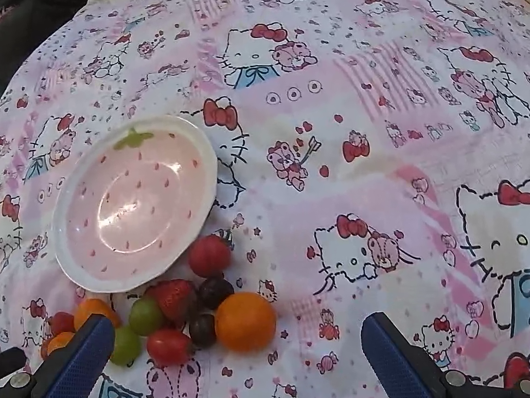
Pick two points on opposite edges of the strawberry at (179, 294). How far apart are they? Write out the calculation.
Real size ≈ 3.2 cm
Edges: (161, 310), (193, 284)
Size in pixels = √((193 - 161)² + (310 - 284)²) = 41 px
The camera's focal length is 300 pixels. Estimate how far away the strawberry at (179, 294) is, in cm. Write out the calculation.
Depth = focal length · real size / size in pixels = 300 · 3.2 / 41 = 23.4 cm
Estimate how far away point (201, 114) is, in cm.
30.5
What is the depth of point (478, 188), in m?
0.186
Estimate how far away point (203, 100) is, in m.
0.301
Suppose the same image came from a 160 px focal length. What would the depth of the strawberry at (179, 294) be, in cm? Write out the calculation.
Depth = focal length · real size / size in pixels = 160 · 3.2 / 41 = 12.5 cm
